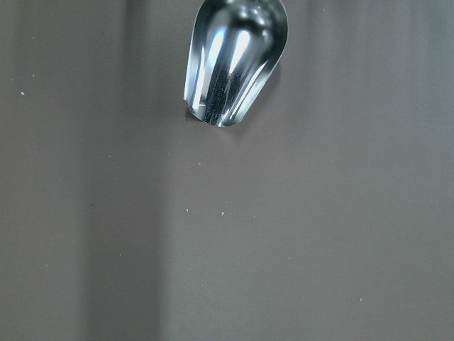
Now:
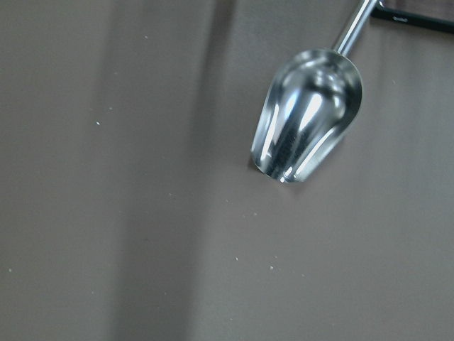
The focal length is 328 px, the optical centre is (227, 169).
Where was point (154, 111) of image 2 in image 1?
[80, 72]
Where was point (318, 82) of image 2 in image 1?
[244, 18]
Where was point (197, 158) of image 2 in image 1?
[132, 115]
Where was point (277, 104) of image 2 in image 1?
[203, 47]
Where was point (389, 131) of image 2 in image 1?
[323, 61]
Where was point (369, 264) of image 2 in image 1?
[317, 196]
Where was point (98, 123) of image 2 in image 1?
[22, 93]
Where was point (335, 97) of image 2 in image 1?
[262, 32]
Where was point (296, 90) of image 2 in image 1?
[222, 29]
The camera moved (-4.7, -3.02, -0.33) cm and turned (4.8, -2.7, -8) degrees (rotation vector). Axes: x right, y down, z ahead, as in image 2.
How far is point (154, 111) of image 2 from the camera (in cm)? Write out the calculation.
In image 1: (80, 72)
Lens distortion: small
With the camera's turn undone = (80, 72) rotated by (-4.8, 2.7, 8) degrees = (114, 85)
Parallax in x = 114 - 154 = -40 px
Pixels from centre = 114 - 227 = -113 px
Depth = (focal length * move right - pixels from centre * move ahead) / parallax = (328 * (-4.7) - (-113) * (-0.33)) / (-40) = (-1541.6 - 37.29) / (-40) = -1578.89 / (-40) = 39.5 cm
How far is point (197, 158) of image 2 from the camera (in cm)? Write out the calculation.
In image 1: (132, 115)
Lens distortion: small
With the camera's turn undone = (132, 115) rotated by (-4.8, 2.7, 8) degrees = (156, 132)
Parallax in x = 156 - 197 = -41 px
Pixels from centre = 156 - 227 = -71 px
Depth = (focal length * move right - pixels from centre * move ahead) / parallax = (328 * (-4.7) - (-71) * (-0.33)) / (-41) = (-1541.6 - 23.43) / (-41) = -1565.03 / (-41) = 38.2 cm
